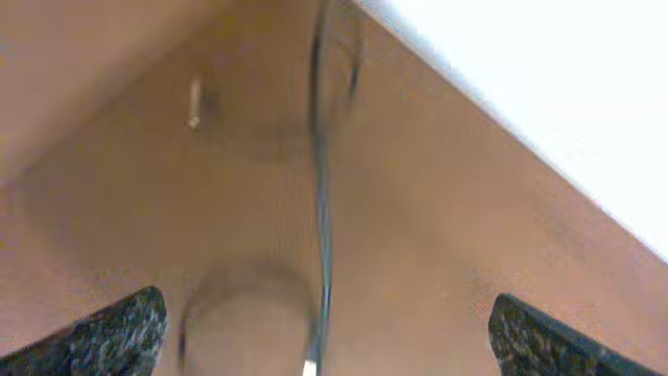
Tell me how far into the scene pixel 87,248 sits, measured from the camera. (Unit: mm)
319 millimetres
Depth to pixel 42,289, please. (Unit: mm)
309 millimetres
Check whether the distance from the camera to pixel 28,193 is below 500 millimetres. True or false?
True
